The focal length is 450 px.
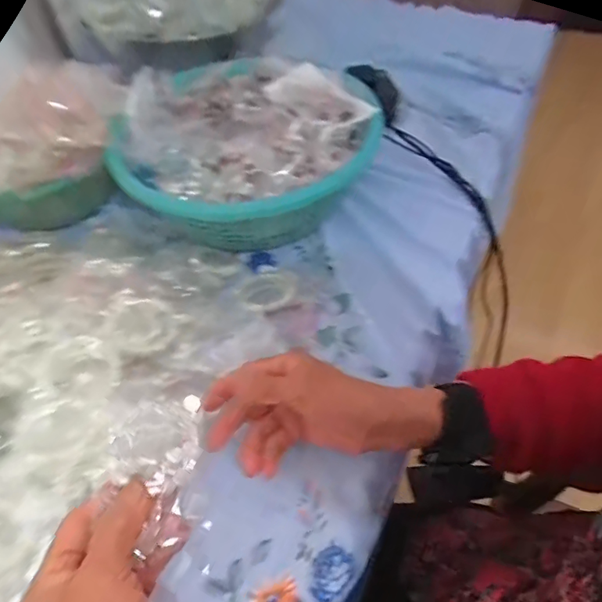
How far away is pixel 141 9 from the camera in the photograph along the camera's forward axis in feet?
2.053

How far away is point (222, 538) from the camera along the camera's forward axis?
34.7 cm

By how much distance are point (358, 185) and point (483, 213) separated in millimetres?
157

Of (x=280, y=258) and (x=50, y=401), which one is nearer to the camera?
(x=50, y=401)

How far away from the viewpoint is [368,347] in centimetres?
43.5

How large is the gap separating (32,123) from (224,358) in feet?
1.054

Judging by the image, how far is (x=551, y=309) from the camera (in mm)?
587

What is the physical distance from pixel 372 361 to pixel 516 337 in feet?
1.038

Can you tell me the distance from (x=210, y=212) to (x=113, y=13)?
0.430m

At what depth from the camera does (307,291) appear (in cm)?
47.5

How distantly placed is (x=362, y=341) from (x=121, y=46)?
22.73 inches

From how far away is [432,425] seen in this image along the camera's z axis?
328 millimetres

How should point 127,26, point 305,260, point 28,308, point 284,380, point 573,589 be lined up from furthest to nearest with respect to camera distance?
point 127,26, point 305,260, point 28,308, point 284,380, point 573,589

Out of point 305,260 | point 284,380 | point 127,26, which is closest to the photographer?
point 284,380

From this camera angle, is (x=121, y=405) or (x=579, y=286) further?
(x=579, y=286)

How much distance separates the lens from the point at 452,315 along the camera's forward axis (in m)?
0.465

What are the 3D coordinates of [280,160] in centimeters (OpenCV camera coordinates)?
(-2.1, -14.4, 46.3)

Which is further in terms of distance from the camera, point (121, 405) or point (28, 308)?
point (28, 308)

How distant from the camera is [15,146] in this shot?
450 mm

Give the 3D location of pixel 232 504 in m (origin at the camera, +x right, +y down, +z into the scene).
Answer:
(-0.054, 0.161, 0.359)

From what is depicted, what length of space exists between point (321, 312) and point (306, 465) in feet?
0.518

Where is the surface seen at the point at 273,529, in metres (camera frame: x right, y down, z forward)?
(-0.021, 0.174, 0.345)

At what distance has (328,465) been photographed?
1.204ft
